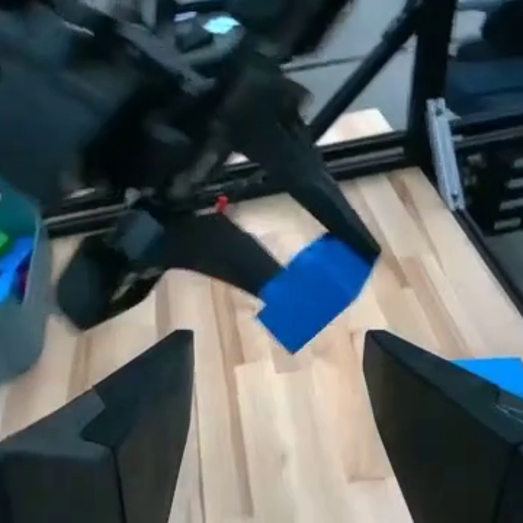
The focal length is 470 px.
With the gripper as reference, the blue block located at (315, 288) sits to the right.
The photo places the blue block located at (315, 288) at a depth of 0.157 m.
